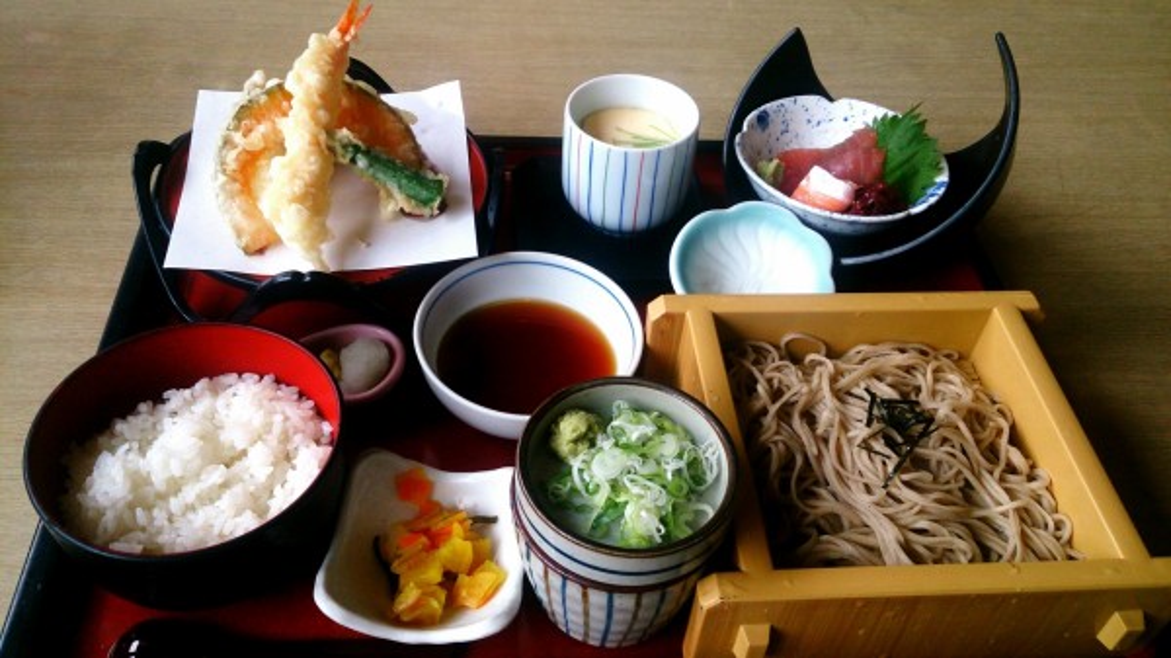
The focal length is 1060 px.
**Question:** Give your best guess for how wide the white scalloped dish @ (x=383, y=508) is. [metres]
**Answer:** 0.077

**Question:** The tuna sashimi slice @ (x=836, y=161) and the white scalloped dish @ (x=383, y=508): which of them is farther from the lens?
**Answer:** tuna sashimi slice

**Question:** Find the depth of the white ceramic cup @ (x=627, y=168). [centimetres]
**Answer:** 50.3

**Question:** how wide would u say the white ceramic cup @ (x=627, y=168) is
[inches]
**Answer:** 2.5

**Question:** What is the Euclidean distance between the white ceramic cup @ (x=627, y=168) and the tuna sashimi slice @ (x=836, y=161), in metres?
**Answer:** 0.123

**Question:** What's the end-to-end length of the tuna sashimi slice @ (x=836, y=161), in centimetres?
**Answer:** 5.3

